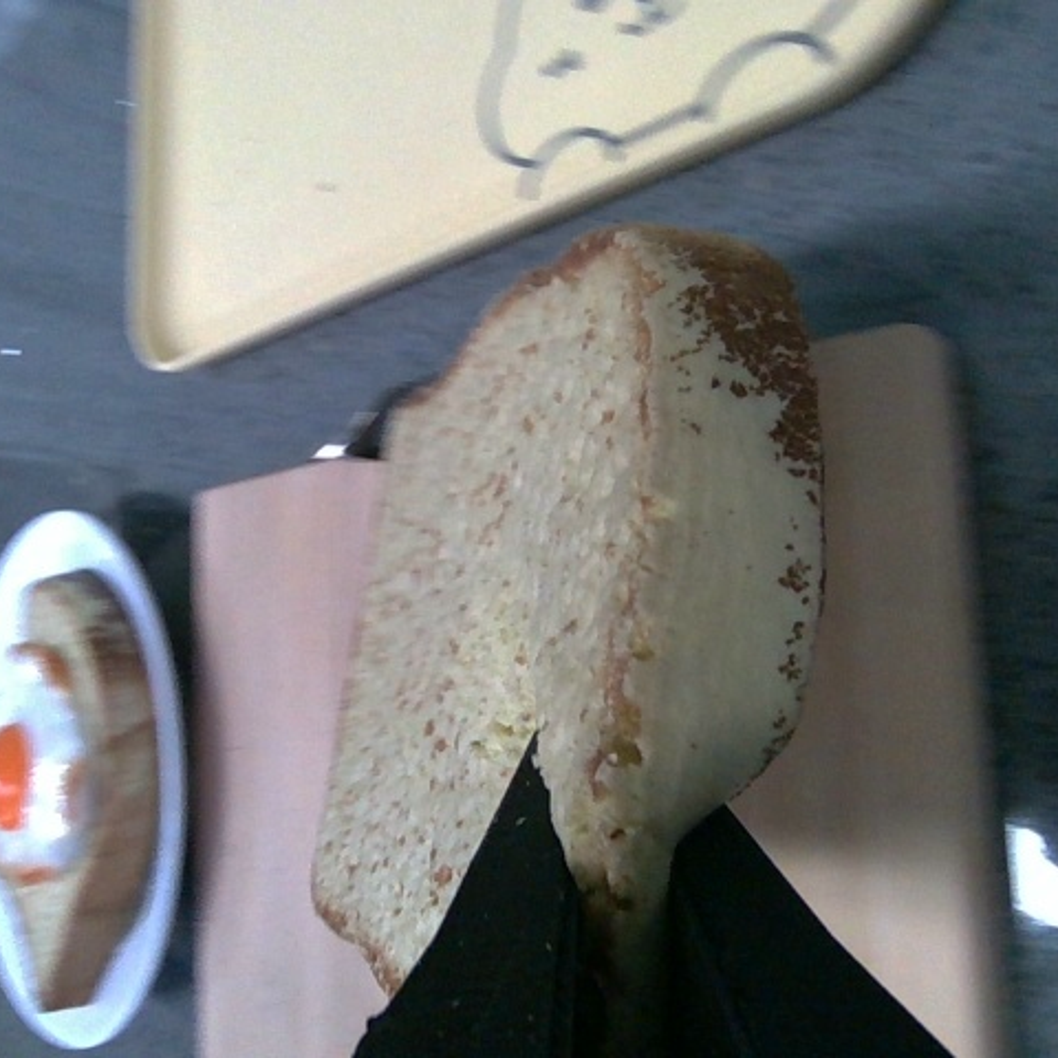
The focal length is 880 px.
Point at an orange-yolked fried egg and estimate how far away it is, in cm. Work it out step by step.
Pixel: (31, 759)
Edges: (35, 644), (35, 880)
Apparent size = 880 - 644 = 236 px
Real size ≈ 7.8 cm
Depth = focal length · real size / apparent size = 880 · 7.8 / 236 = 29.1 cm
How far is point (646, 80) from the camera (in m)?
0.19
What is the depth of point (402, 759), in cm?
14.3
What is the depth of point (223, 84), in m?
0.32
